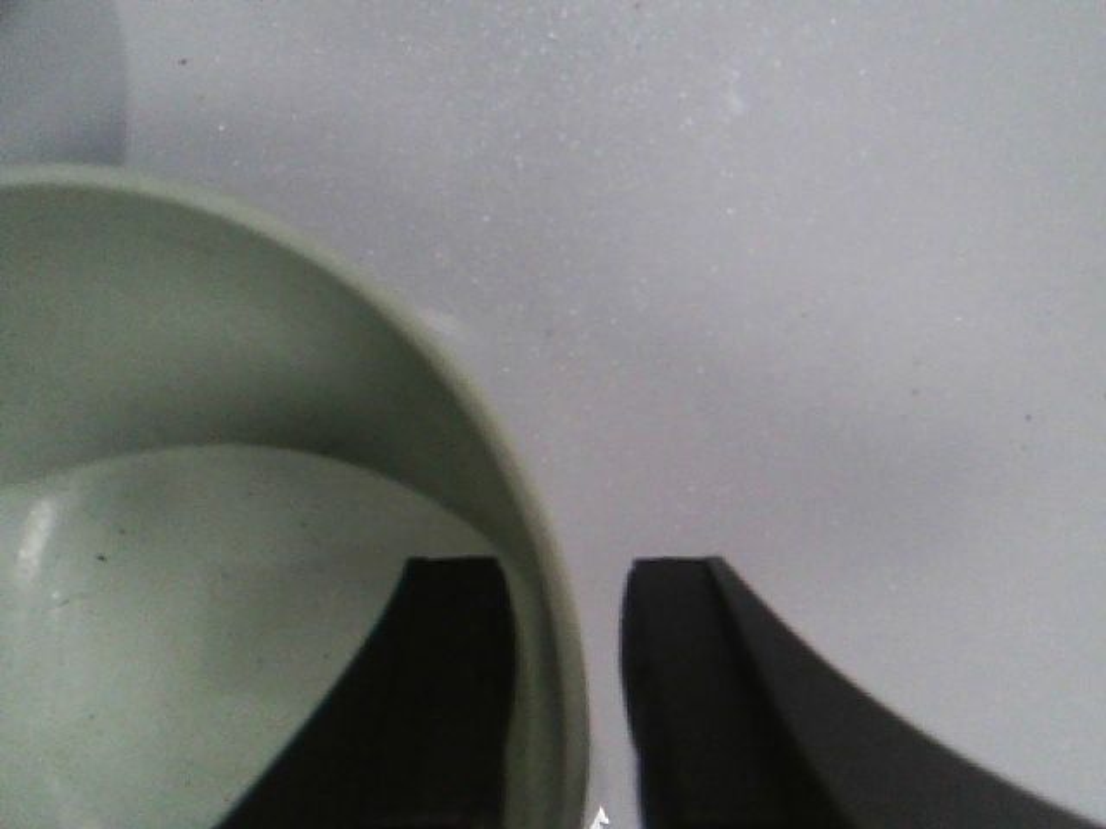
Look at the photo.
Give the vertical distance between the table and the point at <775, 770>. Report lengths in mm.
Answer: 78 millimetres
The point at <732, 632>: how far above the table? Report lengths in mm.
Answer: 59 millimetres
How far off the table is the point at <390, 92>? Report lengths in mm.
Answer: 0 millimetres
